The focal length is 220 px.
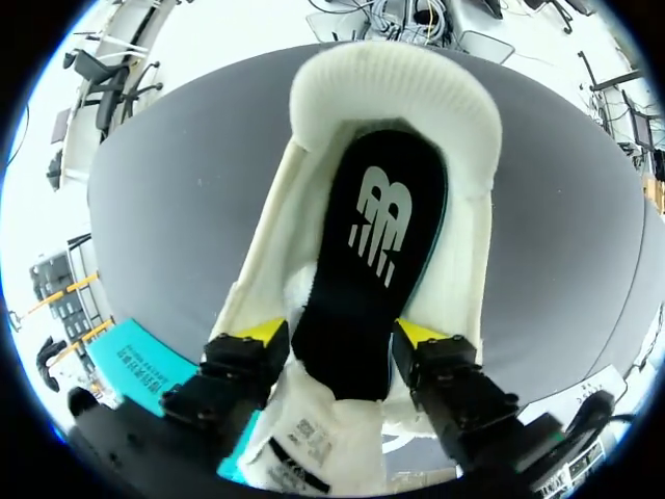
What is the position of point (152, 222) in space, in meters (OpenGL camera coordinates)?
(-0.239, 0.028, -0.207)

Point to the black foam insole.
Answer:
[378, 239]

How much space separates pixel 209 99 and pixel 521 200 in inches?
11.55

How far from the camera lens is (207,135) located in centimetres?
16.3

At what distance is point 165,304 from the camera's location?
23.9 centimetres

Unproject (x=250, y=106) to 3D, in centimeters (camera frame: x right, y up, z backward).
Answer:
(-7.3, 11.7, -14.9)

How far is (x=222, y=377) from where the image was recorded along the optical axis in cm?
6.1

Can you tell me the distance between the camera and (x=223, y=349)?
0.07 meters

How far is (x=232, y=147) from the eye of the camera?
16.1 centimetres

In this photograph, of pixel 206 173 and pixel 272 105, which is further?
pixel 206 173

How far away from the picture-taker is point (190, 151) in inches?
6.71

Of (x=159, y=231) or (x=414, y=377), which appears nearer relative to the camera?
(x=414, y=377)

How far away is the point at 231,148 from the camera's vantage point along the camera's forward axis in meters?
0.16

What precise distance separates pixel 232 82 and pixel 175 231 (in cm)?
16.9

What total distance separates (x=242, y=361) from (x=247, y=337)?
0.050 feet

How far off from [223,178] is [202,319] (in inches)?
6.86

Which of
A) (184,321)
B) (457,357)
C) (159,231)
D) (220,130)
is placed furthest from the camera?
(184,321)

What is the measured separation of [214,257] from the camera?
19.2cm
